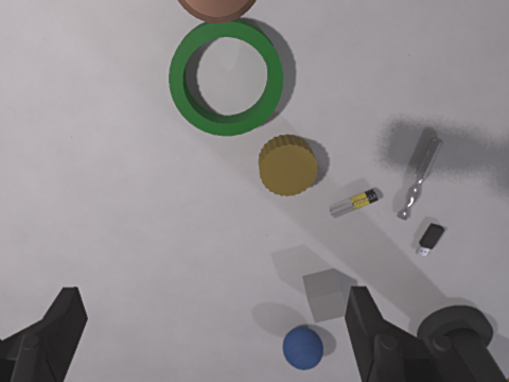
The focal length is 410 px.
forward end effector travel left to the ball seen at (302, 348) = 21 cm.
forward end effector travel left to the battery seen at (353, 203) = 26 cm.
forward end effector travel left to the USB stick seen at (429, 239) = 26 cm.
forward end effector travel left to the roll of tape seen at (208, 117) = 26 cm.
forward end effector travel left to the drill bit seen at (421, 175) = 26 cm.
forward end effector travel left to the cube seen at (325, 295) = 22 cm.
